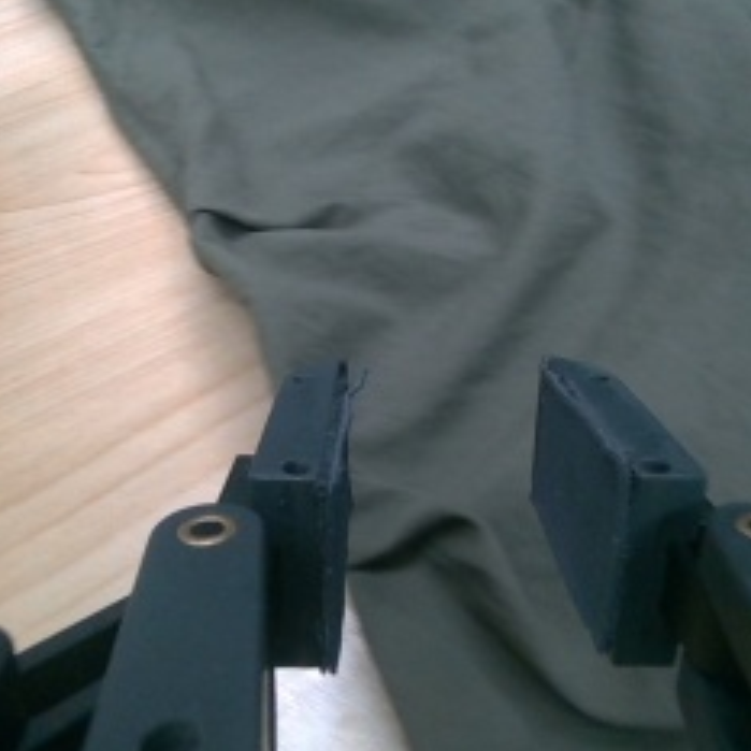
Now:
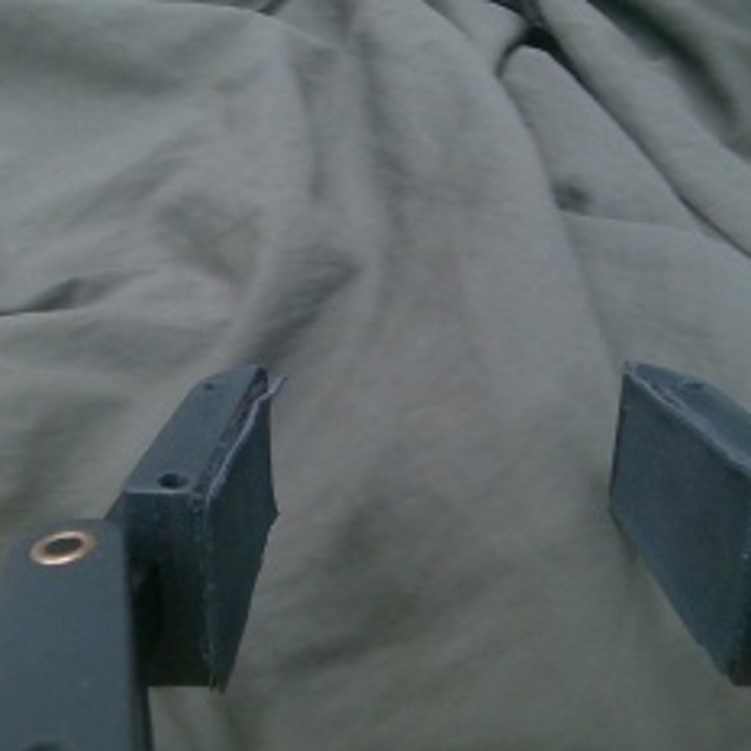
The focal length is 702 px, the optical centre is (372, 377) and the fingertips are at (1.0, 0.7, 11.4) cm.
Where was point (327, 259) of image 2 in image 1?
[589, 207]
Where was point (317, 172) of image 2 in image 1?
[576, 122]
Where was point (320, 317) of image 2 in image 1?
[578, 263]
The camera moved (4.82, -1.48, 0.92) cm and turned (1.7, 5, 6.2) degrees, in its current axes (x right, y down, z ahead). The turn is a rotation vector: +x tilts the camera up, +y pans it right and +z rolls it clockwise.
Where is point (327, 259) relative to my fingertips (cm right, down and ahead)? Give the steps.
Same point in image 1: (589, 207)
Lens distortion: small
With the camera's turn undone = (589, 207) rotated by (-1.7, -5, -6.2) degrees = (505, 214)
Shift in x = 505 - 327 = 178 px
Pixels from centre = 505 - 372 = 133 px
Depth = (focal length * move right - pixels from centre * move ahead) / shift = (702 * 4.82 - 133 * 0.92) / 178 = (3383.64 - 122.36) / 178 = 3261.28 / 178 = 18.3 cm
Right of the camera = (x - centre x) * depth / focal length = (327 - 372) * 18.3 / 702 = -1.2 cm
Down from the camera = (y - centre y) * depth / focal length = (259 - 377) * 18.3 / 702 = -3.1 cm
From the fingertips = (right, down, depth) - fingertips = (-1.2, -3.1, 18.3) - (1.0, 0.7, 11.4) = (-2.2, -3.8, 6.9) cm
Between the fingers? no
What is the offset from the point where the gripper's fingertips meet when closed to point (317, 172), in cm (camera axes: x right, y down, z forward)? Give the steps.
Same point in image 1: (576, 122)
Lens distortion: small
With the camera's turn undone = (576, 122) rotated by (-1.7, -5, -6.2) degrees = (483, 133)
Shift in x = 483 - 317 = 166 px
Pixels from centre = 483 - 372 = 111 px
Depth = (focal length * move right - pixels from centre * move ahead) / shift = (702 * 4.82 - 111 * 0.92) / 166 = (3383.64 - 102.12) / 166 = 3281.52 / 166 = 19.8 cm
Right of the camera = (x - centre x) * depth / focal length = (317 - 372) * 19.8 / 702 = -1.6 cm
Down from the camera = (y - centre y) * depth / focal length = (172 - 377) * 19.8 / 702 = -5.8 cm
From the fingertips = (right, down, depth) - fingertips = (-1.6, -5.8, 19.8) - (1.0, 0.7, 11.4) = (-2.6, -6.5, 8.4) cm
Between the fingers? no
